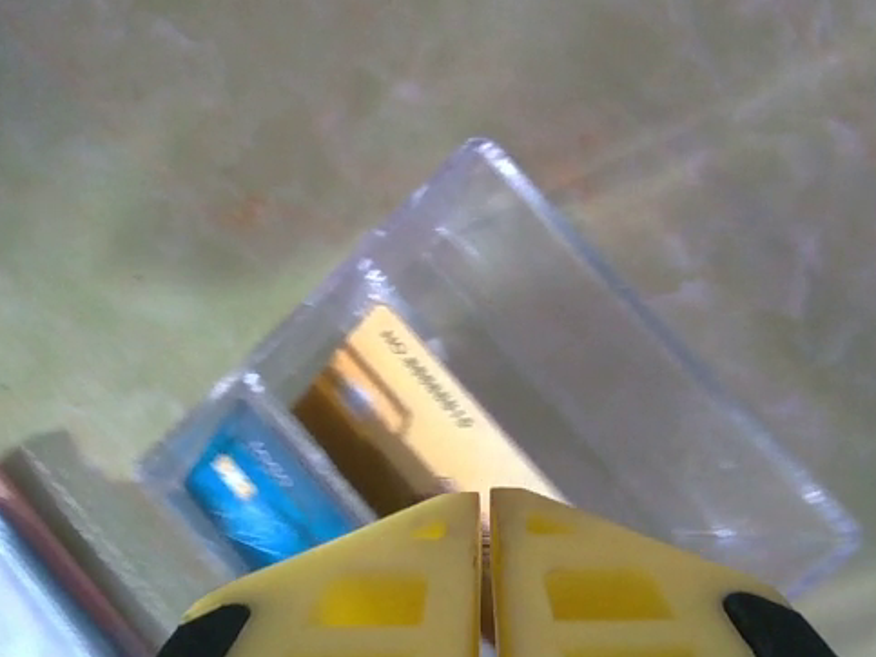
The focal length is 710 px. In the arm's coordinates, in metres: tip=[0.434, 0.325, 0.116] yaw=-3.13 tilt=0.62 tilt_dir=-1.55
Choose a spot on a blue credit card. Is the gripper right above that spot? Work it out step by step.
Blue credit card: pixel (253, 483)
Where the gripper would land: (487, 477)
Gap right in the picture ≈ -0.052 m
Gap up in the picture ≈ -0.003 m
Picture right, in the arm's axes = (cos(yaw), sin(yaw)) = (cos(-3.13), sin(-3.13)) = (-1.000, -0.012)
Picture up, in the arm's axes = (-sin(yaw), cos(yaw)) = (0.012, -1.000)
Move = gap right × picture right + gap up × picture up = -0.052 × (-1.000, -0.012) + (-0.003) × (0.012, -1.000) = (0.052, 0.004) m
New position = tip + move = (0.434, 0.325) + (0.052, 0.004) = (0.486, 0.329) m
Distance to move = √(0.052² + 0.004²) = 0.052 m
Lined up (within 0.02 m)? 0.052 ≥ 0.02, so no
